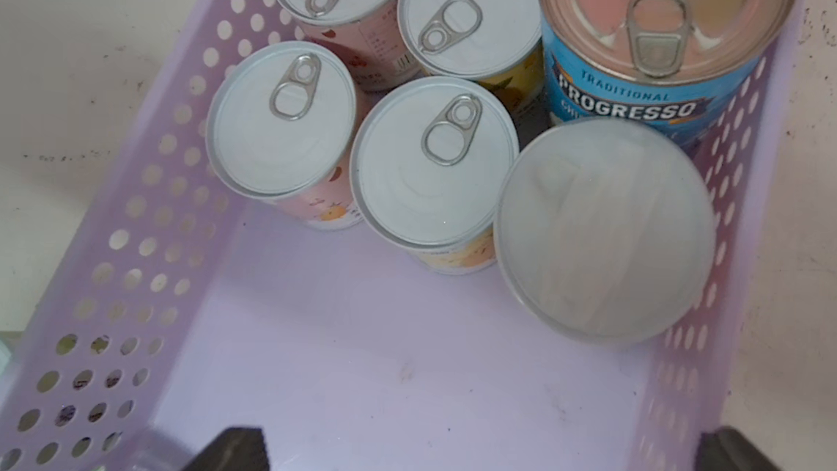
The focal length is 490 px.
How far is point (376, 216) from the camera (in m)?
0.213
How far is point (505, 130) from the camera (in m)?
0.215
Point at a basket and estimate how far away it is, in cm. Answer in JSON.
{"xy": [481, 451], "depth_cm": 23.5}
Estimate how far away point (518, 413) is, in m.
0.238
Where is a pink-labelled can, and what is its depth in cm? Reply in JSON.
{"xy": [290, 106], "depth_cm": 23.7}
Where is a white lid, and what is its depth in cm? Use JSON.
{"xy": [603, 225], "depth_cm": 17.4}
